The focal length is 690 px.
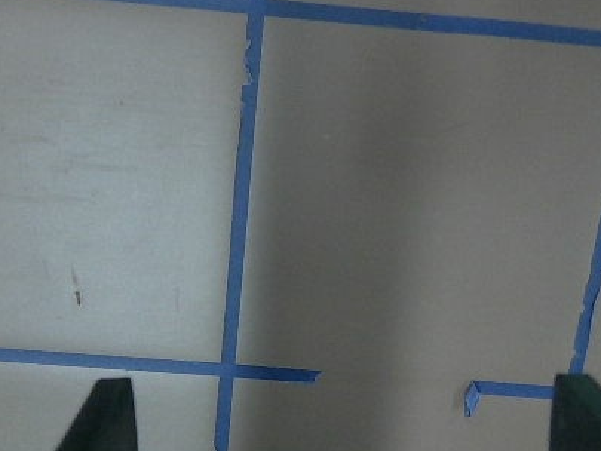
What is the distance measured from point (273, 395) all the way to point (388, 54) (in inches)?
9.35

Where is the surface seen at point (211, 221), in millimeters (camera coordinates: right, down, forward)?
(-57, -2, 443)

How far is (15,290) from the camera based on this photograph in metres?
0.448

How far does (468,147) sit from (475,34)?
2.70 inches

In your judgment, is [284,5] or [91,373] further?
[91,373]

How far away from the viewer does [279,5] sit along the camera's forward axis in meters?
0.414

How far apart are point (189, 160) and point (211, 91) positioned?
4.5 centimetres

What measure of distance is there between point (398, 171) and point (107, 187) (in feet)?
0.601

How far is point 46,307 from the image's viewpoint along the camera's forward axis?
0.452 metres

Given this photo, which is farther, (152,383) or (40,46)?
(152,383)

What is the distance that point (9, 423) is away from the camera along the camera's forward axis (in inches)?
18.59

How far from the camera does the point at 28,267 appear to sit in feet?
1.459

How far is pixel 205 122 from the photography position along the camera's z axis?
428 millimetres

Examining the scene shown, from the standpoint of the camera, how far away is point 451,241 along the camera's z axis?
453 millimetres

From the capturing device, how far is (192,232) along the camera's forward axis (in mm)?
444

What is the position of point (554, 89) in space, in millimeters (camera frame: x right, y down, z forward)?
(157, -84, 432)

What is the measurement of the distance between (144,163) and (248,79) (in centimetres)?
8.3

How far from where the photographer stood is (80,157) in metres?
0.429

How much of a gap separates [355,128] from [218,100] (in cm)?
8.6

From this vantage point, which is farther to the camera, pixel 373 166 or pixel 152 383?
pixel 152 383

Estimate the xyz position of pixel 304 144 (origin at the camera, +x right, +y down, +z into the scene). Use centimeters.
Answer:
(0.3, -5.1, 43.5)
